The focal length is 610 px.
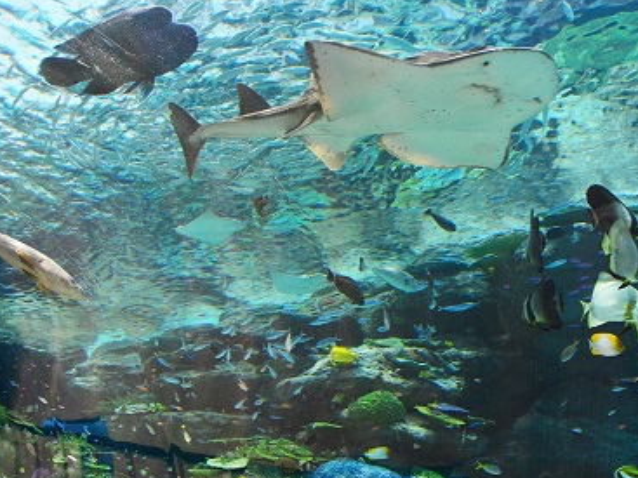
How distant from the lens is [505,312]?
886 cm

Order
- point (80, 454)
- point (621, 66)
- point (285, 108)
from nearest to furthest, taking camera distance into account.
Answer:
point (285, 108)
point (621, 66)
point (80, 454)

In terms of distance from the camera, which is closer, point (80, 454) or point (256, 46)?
point (256, 46)

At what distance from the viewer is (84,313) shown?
1287cm

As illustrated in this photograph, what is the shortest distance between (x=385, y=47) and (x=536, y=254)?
286 cm

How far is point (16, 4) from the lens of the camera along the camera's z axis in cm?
608

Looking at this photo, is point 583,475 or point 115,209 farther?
point 115,209

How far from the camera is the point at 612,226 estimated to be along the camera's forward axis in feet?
12.5

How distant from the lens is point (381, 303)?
10.0 m

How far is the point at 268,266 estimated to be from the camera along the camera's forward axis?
11.3 metres

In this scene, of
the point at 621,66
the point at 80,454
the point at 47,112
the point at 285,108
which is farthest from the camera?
the point at 80,454

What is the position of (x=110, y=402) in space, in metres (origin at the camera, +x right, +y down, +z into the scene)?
(-4.31, 3.39, 12.64)

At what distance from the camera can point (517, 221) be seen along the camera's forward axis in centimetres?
921

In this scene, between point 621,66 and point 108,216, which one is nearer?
point 621,66

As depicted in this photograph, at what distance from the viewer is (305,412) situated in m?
9.69

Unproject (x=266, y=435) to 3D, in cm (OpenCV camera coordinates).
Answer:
(-86, 327, 1007)

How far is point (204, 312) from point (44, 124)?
18.8ft

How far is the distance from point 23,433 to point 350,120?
12614mm

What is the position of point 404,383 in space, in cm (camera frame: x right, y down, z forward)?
(129, 218, 909)

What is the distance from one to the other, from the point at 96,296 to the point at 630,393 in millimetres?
9701

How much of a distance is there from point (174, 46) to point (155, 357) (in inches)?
365

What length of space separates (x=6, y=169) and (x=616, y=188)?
8.79 m

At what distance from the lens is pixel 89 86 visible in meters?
4.88
